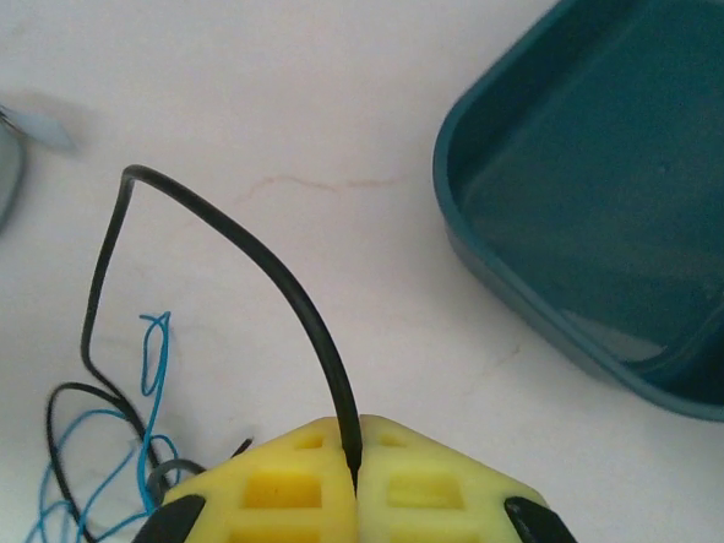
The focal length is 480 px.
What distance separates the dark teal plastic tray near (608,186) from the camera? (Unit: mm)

251 mm

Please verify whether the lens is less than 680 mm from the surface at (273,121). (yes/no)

yes

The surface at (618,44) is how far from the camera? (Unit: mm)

269 mm

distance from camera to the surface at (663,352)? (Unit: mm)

227 mm

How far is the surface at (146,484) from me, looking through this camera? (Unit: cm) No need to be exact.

22 cm

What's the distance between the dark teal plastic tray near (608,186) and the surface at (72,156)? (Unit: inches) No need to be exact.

12 in

